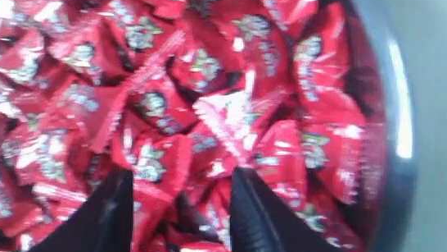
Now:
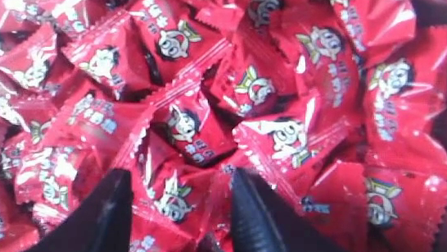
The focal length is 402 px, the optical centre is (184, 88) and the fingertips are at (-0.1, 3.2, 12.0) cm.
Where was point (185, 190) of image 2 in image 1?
[159, 153]
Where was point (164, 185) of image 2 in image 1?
[141, 151]
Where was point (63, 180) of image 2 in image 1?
[57, 156]
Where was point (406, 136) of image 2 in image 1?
[324, 94]
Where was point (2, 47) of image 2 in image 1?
out of view
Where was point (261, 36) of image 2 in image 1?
[206, 24]
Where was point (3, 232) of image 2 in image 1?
[11, 210]
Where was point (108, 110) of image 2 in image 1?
[89, 93]
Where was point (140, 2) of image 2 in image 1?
[107, 4]
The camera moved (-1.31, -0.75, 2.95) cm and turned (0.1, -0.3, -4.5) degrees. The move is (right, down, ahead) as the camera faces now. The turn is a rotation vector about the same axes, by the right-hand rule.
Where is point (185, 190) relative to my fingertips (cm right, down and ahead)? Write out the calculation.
In image 1: (159, 153)
Lens distortion: small
Without the rotation = (159, 153) rotated by (-0.1, 0.3, 4.5) degrees = (156, 152)
Disparity in y = 152 - 190 = -38 px
Pixels from centre = 152 - 88 = 64 px
Depth = (focal length * move down - pixels from centre * move ahead) / disparity = (402 * (-0.75) - 64 * 2.95) / (-38) = (-301.5 - 188.8) / (-38) = -490.3 / (-38) = 12.9 cm
Right of the camera = (x - centre x) * depth / focal length = (185 - 184) * 12.9 / 402 = 0.0 cm
Down from the camera = (y - centre y) * depth / focal length = (190 - 88) * 12.9 / 402 = 3.3 cm
From the fingertips = (right, down, depth) - fingertips = (0.0, 3.3, 12.9) - (-0.1, 3.2, 12.0) = (0.1, 0.1, 0.9) cm
Would closing now pinch that exact spot? maybe
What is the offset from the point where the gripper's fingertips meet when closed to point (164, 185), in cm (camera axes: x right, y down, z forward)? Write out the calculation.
In image 1: (141, 151)
Lens distortion: small
Without the rotation = (141, 151) rotated by (-0.1, 0.3, 4.5) degrees = (138, 148)
Disparity in y = 148 - 185 = -37 px
Pixels from centre = 148 - 88 = 60 px
Depth = (focal length * move down - pixels from centre * move ahead) / disparity = (402 * (-0.75) - 60 * 2.95) / (-37) = (-301.5 - 177) / (-37) = -478.5 / (-37) = 12.9 cm
Right of the camera = (x - centre x) * depth / focal length = (164 - 184) * 12.9 / 402 = -0.6 cm
Down from the camera = (y - centre y) * depth / focal length = (185 - 88) * 12.9 / 402 = 3.1 cm
From the fingertips = (right, down, depth) - fingertips = (-0.6, 3.1, 12.9) - (-0.1, 3.2, 12.0) = (-0.5, -0.1, 0.9) cm
Would closing now pinch that exact spot? maybe
